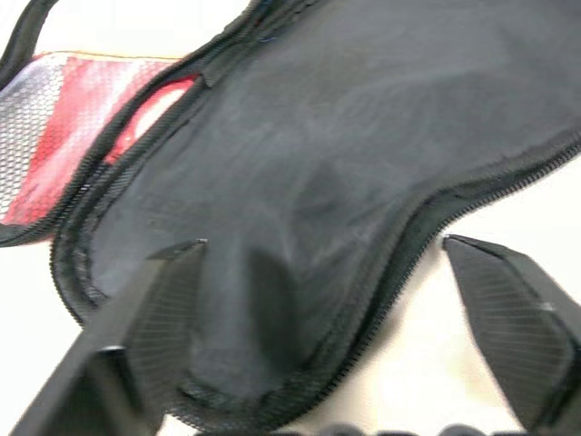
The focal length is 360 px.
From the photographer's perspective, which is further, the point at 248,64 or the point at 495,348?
the point at 248,64

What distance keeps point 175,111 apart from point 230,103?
0.99 inches

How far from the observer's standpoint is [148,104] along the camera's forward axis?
0.554 ft

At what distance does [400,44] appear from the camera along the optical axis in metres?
0.152

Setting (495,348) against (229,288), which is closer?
(495,348)

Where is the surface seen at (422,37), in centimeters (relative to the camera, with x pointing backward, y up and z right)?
(-15.3, 7.8, 5.9)

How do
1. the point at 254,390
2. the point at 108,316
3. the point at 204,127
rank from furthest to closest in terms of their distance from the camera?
the point at 204,127 > the point at 254,390 > the point at 108,316

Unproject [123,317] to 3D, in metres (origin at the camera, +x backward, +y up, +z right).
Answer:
(-0.065, -0.018, -0.030)

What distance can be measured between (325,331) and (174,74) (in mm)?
138

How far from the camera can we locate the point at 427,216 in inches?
4.39

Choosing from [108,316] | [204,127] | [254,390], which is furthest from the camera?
[204,127]

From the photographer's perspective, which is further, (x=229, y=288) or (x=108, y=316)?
(x=229, y=288)

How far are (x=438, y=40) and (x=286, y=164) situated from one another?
0.086 metres

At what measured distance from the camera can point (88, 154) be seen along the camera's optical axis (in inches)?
6.29

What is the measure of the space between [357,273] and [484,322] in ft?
0.120

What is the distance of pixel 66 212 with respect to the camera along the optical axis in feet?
0.501

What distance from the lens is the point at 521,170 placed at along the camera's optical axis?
119 mm

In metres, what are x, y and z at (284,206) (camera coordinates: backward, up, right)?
(-0.127, 0.004, -0.001)

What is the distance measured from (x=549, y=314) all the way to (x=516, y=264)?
0.046 feet

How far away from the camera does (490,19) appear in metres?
0.150

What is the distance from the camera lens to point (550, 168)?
12.0cm

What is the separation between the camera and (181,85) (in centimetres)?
17.0

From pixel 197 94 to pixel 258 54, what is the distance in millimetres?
35
